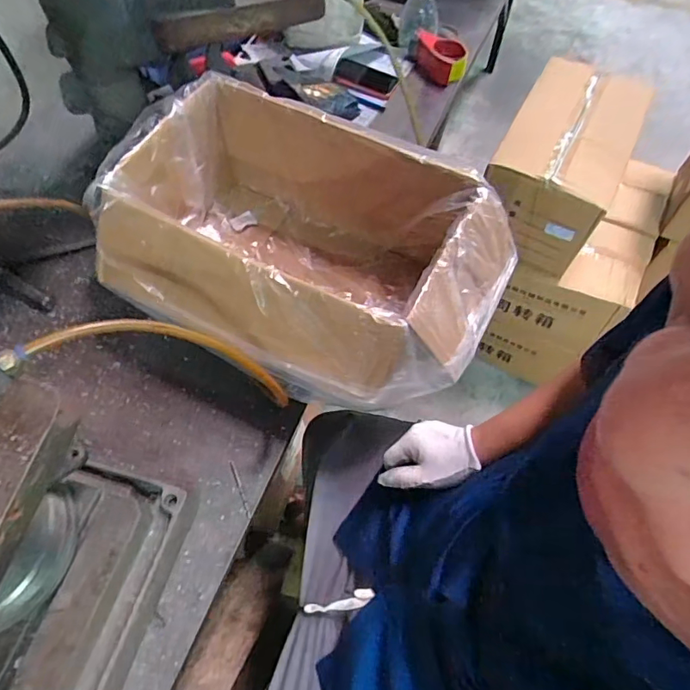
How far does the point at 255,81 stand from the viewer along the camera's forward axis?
105.8cm

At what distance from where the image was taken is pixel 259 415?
29.37 inches

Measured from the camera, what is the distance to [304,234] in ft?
2.968

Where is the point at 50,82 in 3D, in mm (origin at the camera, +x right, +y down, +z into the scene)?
(-693, -618, 1193)

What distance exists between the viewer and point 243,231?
0.897 meters

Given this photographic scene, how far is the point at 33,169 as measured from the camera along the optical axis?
98.3cm

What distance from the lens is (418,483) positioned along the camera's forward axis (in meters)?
0.581

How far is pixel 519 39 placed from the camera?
6.791 ft

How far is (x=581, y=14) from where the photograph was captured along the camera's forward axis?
7.056ft

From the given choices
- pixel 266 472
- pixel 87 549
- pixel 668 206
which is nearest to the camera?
pixel 87 549

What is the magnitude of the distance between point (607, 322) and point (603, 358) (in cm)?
80.2

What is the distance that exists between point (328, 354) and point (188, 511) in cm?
28.2

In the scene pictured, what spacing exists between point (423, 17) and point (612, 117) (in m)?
0.552

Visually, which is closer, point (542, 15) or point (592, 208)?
point (592, 208)

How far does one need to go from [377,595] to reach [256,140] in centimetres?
67.4

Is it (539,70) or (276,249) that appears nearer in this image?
(276,249)

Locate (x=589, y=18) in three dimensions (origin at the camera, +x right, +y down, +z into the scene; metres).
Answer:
(1.025, -1.368, 2.124)

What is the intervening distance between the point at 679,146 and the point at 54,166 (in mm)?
1938

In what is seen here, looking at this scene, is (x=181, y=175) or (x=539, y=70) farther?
(x=539, y=70)

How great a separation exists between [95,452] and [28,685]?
27.6 centimetres

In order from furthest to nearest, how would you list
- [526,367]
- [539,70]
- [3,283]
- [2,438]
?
[539,70] > [526,367] > [3,283] > [2,438]

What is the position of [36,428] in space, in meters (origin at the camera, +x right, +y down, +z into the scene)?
(-0.245, 0.066, 0.403)

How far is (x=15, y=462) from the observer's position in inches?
15.24
